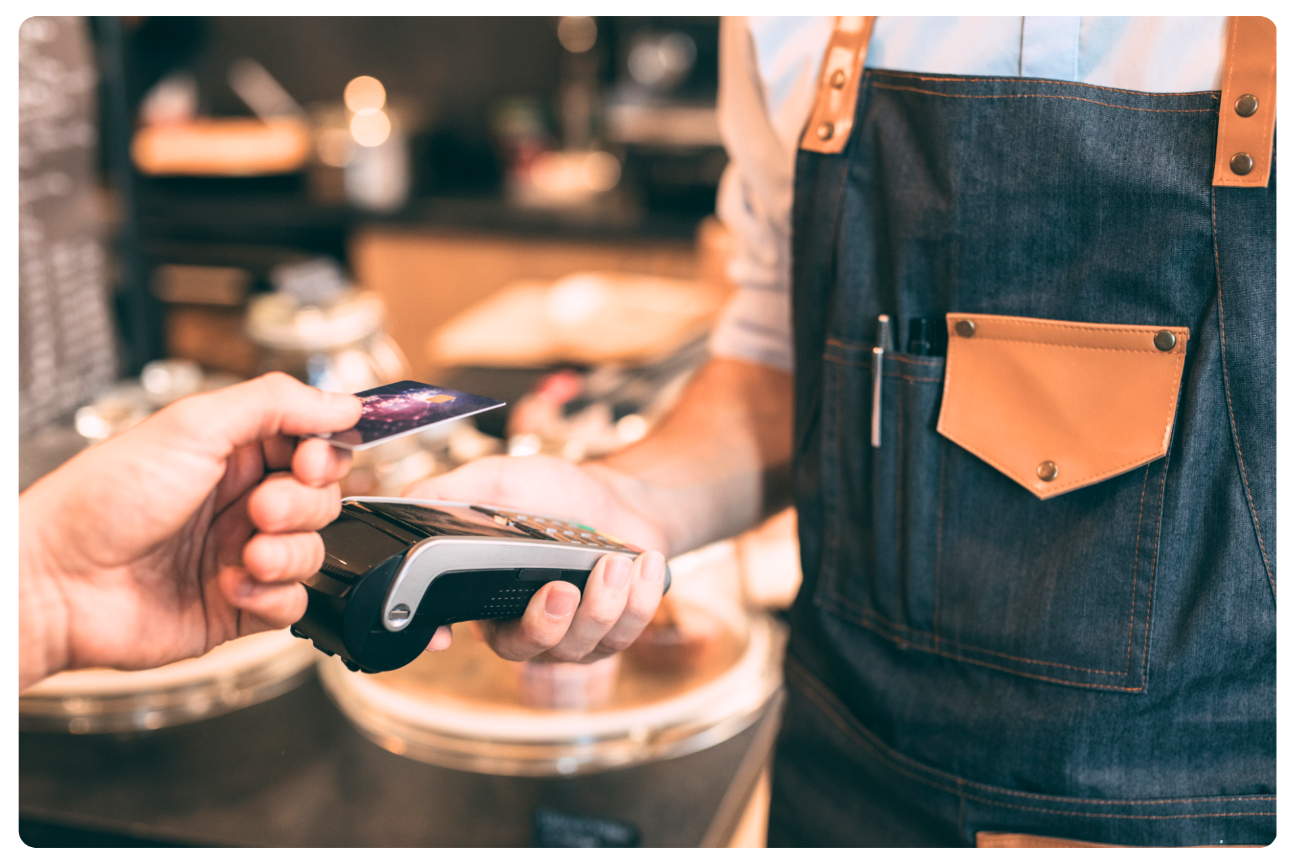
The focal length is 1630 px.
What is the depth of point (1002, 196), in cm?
85.6
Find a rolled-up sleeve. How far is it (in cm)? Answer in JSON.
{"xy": [763, 174], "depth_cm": 100.5}
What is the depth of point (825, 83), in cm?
91.2
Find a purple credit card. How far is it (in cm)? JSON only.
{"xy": [406, 412], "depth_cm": 72.5}
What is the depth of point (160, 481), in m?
0.716
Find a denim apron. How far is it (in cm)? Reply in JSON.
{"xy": [988, 568], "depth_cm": 89.0}
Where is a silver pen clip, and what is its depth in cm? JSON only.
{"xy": [877, 376], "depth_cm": 90.2}
